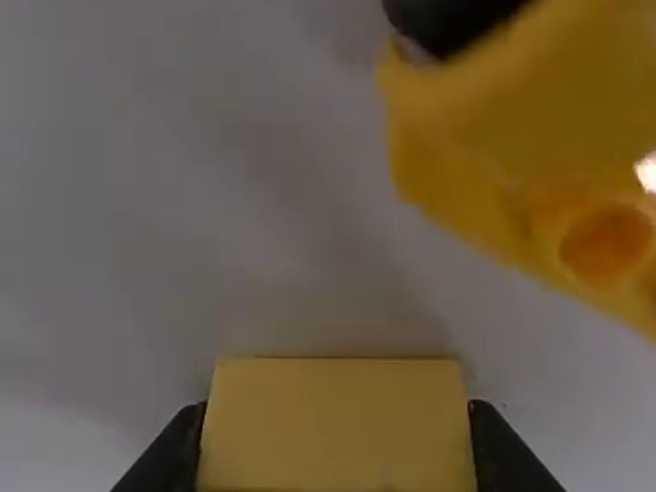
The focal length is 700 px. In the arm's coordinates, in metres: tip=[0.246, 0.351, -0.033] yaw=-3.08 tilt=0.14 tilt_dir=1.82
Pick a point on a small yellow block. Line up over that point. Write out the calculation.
Small yellow block: at (333, 439)
Where the gripper would land: (339, 442)
Gap right in the image ~ -0.001 m
Gap up in the image ~ 0.013 m
Image right, in the arm's axes = (cos(yaw), sin(yaw)) = (cos(-3.08), sin(-3.08)) = (-0.998, -0.062)
Image up, in the arm's axes = (-sin(yaw), cos(yaw)) = (0.062, -0.998)
Move = gap right * image right + gap up * image up = -0.001 * (-0.998, -0.062) + 0.013 * (0.062, -0.998) = (0.002, -0.013) m
New position = tip + move = (0.246, 0.351) + (0.002, -0.013) = (0.248, 0.338) m
Length of the move = sqrt(0.002**2 + (-0.013)**2) = 0.013 m
Already lined up (within 0.02 m)? 0.013 < 0.02, so yes
